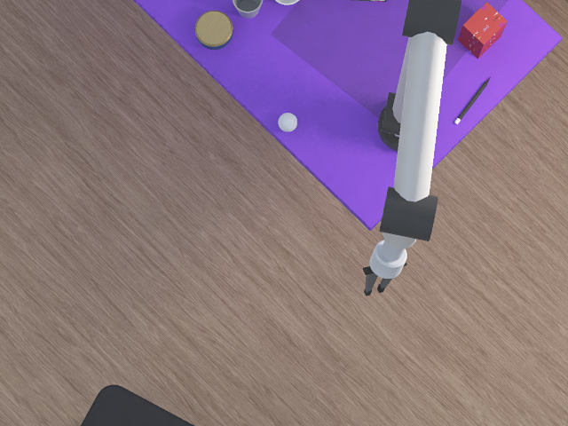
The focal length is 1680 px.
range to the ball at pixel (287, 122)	3.71 metres
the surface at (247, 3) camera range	3.80 metres
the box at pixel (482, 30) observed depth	3.67 metres
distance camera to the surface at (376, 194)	3.72 metres
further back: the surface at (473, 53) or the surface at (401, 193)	The surface at (473, 53)
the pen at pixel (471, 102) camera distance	3.75 metres
